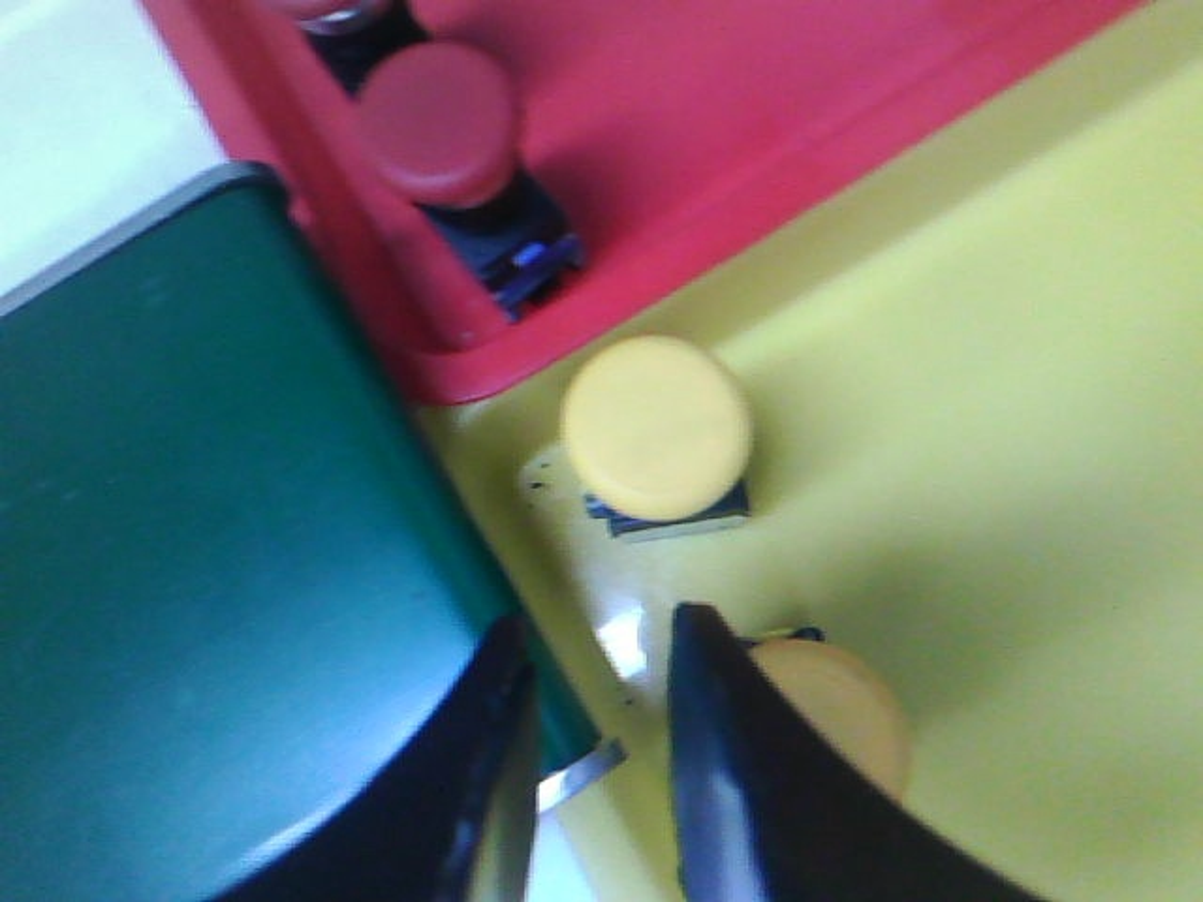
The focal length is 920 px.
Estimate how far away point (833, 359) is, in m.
0.264
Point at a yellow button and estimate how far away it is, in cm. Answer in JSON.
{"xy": [653, 418], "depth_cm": 18.6}
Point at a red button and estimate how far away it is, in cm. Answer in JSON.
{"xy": [437, 104], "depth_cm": 20.6}
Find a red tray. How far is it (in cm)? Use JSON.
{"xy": [690, 123], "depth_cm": 28.2}
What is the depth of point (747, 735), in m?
0.083
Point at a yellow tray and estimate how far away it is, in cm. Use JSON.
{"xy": [963, 348], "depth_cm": 26.0}
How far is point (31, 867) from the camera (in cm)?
18.9
